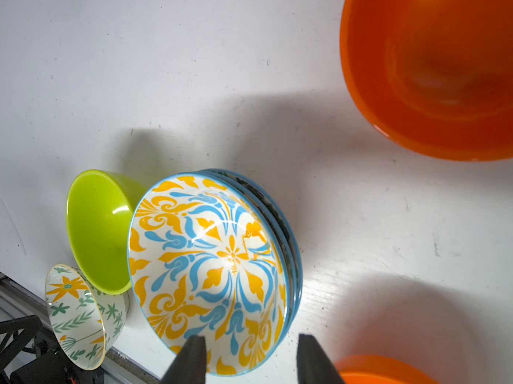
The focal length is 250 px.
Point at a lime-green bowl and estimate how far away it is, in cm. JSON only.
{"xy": [105, 195], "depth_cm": 25.8}
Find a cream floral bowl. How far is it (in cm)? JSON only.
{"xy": [208, 275], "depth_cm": 19.5}
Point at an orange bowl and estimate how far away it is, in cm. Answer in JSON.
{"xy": [473, 69], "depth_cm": 13.4}
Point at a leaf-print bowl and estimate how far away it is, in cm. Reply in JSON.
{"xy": [85, 313], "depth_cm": 32.2}
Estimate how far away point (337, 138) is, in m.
0.176
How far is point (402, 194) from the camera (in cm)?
16.3
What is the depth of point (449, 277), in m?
0.157
